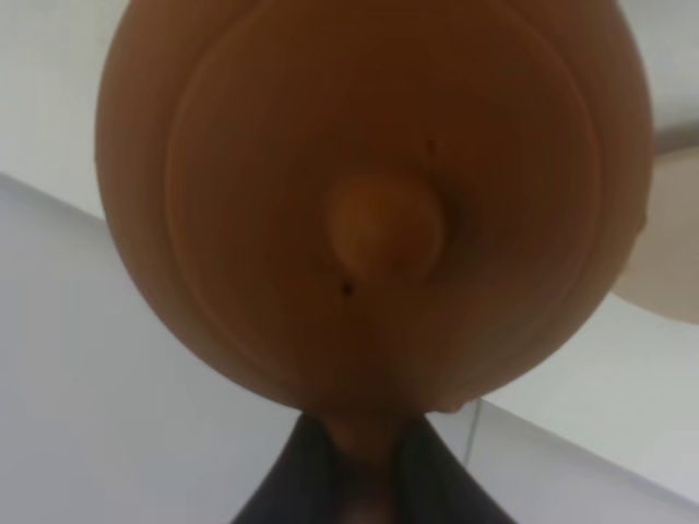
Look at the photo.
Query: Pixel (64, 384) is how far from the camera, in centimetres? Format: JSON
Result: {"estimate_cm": 39}
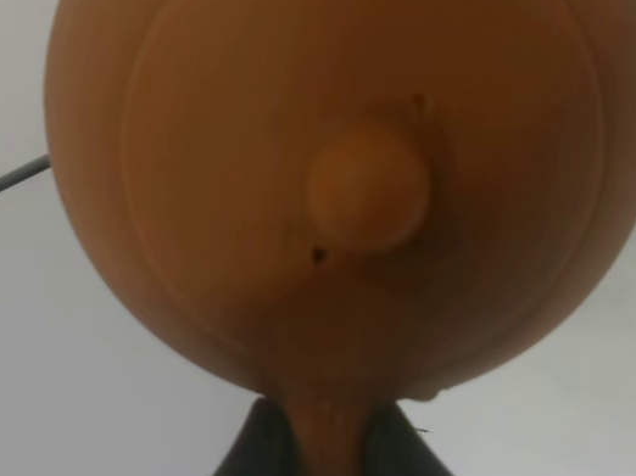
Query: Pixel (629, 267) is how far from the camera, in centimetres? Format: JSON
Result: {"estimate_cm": 20}
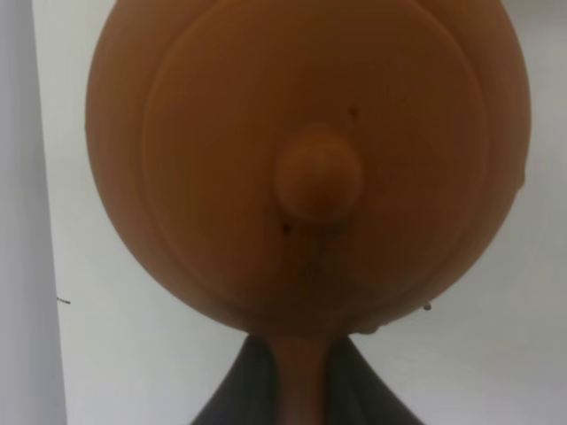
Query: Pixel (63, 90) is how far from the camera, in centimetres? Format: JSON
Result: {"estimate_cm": 24}
